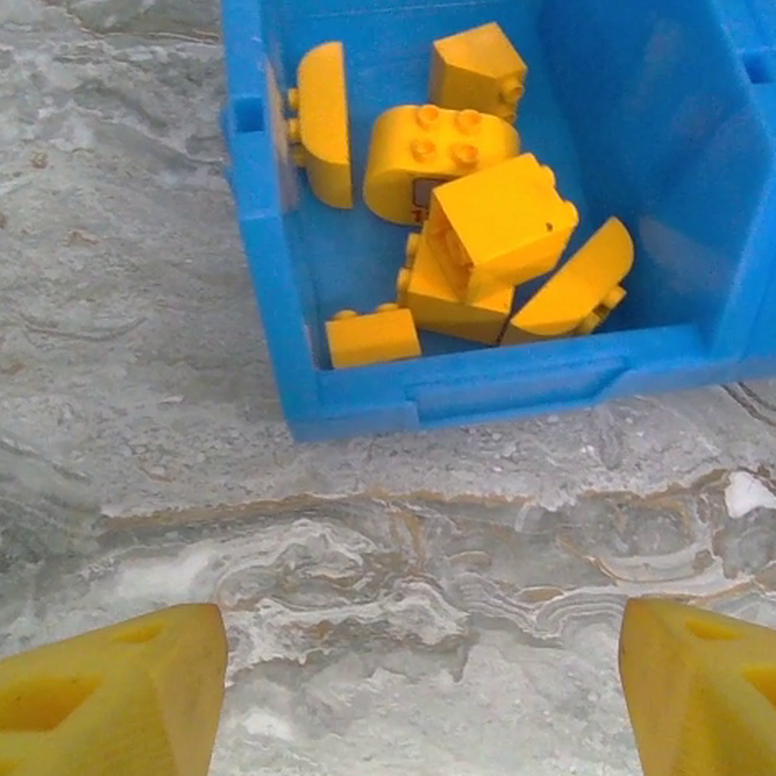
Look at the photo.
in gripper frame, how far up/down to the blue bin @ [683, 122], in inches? 2.4 inches up
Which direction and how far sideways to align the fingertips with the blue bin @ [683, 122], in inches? 3.4 inches to the right
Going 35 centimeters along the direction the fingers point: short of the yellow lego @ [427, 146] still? no
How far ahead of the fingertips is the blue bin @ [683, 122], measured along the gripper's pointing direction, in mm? 158 millimeters
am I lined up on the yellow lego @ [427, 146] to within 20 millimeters no
